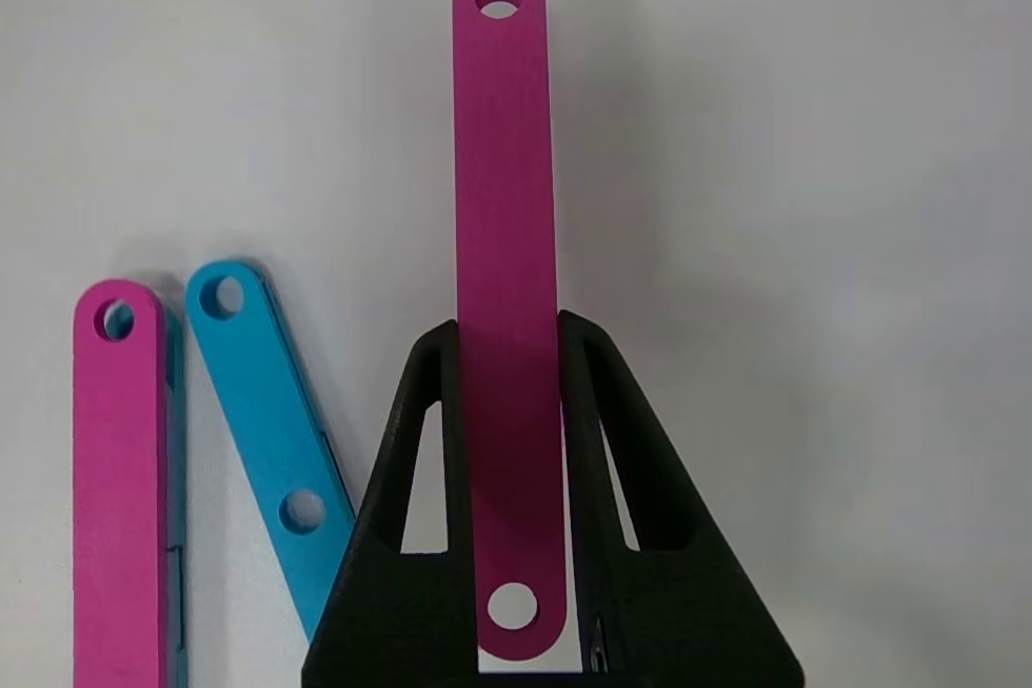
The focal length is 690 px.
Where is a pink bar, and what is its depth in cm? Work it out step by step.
Pixel: (503, 121)
Edges: (459, 322), (556, 319)
Apparent size = sqrt((556 - 459)^2 + (322 - 319)^2) = 97 px
Physical size ≈ 1.7 cm
Distance from the camera = focal length * physical size / apparent size = 690 * 1.7 / 97 = 12.1 cm
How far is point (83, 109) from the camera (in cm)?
16.5
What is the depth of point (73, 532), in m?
0.15
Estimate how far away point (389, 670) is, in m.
0.07
